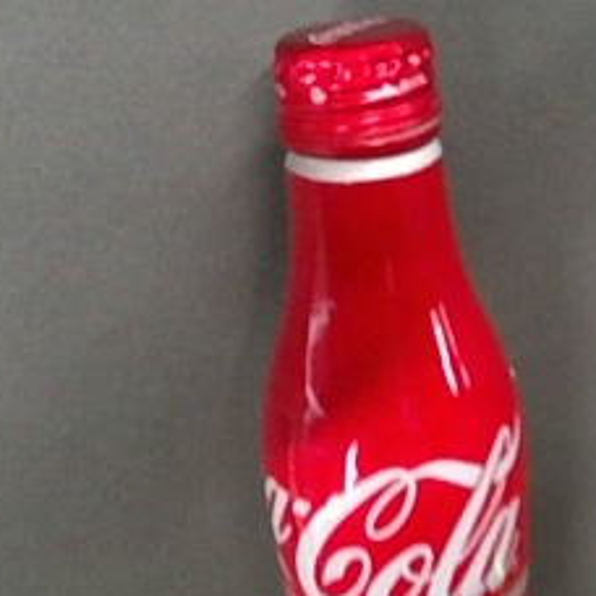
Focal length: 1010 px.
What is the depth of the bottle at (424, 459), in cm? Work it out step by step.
Actual size ≈ 4.5 cm
Edges: (266, 469), (524, 454)
Apparent size = sqrt((524 - 266)^2 + (469 - 454)^2) = 258 px
Depth = focal length * actual size / apparent size = 1010 * 4.5 / 258 = 17.6 cm
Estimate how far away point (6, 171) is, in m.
0.19
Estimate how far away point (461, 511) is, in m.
0.17
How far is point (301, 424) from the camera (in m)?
0.17
